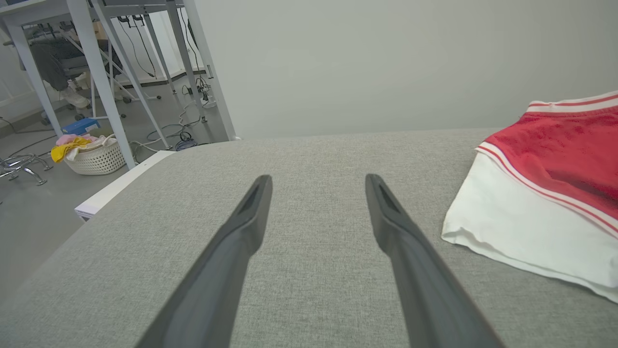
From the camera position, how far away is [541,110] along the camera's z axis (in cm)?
25.7

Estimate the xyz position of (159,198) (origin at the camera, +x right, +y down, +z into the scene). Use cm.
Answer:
(-20.5, 4.5, 32.3)

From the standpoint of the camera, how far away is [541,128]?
0.252 m

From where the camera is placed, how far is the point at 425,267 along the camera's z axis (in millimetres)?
63

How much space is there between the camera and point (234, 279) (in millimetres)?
67

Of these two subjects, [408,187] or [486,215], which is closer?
[486,215]

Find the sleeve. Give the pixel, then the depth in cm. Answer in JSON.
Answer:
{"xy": [521, 227], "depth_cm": 20.3}

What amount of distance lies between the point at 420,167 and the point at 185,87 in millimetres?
2685

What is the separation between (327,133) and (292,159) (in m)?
0.352

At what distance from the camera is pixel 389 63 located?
0.550 m

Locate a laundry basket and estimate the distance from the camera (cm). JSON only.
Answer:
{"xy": [94, 154], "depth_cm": 106.2}

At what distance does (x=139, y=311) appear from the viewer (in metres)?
0.192

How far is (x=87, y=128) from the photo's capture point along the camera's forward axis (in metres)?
1.260

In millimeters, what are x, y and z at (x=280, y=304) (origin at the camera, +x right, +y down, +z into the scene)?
(-21, 108, 180)

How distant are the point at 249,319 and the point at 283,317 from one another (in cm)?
2.6

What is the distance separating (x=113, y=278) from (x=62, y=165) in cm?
166.1

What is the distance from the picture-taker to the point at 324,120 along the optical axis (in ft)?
2.167

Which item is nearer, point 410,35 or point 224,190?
point 224,190

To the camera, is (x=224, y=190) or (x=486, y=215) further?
(x=224, y=190)
